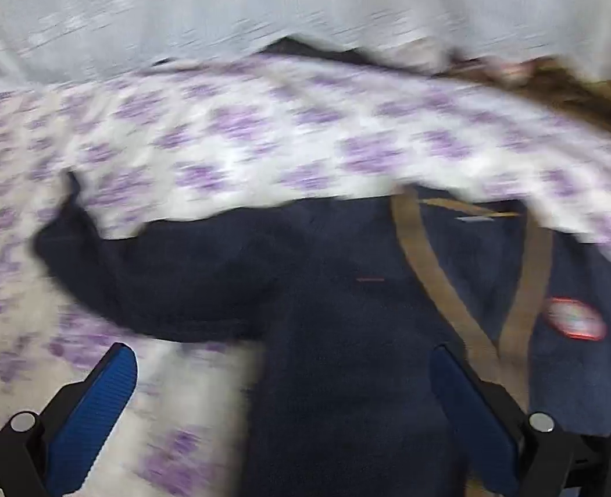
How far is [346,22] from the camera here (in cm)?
48.1

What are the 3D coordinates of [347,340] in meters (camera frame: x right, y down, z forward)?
(0.028, 0.060, 0.227)

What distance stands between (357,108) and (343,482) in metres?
0.38

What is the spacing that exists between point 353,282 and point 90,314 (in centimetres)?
19.7

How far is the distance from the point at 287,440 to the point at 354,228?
176 millimetres

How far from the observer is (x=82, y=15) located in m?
0.45

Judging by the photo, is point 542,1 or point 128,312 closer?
point 128,312

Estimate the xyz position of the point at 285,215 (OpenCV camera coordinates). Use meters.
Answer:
(-0.017, -0.028, 0.303)

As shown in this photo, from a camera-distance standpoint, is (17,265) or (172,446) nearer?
(172,446)

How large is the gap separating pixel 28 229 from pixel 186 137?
19.8 centimetres

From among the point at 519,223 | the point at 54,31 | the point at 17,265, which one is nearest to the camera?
the point at 17,265

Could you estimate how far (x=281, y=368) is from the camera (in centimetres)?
21.5

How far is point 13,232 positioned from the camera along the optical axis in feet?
0.90

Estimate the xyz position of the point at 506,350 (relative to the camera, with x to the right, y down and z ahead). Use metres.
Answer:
(0.144, 0.072, 0.220)

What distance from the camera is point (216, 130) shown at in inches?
14.84

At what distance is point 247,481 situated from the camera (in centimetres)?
16.9

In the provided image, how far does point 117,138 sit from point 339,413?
38.0 centimetres

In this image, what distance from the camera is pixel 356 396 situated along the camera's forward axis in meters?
0.20

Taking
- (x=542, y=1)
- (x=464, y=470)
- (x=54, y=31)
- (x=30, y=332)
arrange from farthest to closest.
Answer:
(x=54, y=31), (x=542, y=1), (x=30, y=332), (x=464, y=470)

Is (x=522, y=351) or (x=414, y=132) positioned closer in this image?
(x=522, y=351)

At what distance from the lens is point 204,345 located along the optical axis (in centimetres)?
23.2

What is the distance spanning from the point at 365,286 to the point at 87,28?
0.65 metres

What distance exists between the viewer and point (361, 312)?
0.24 metres
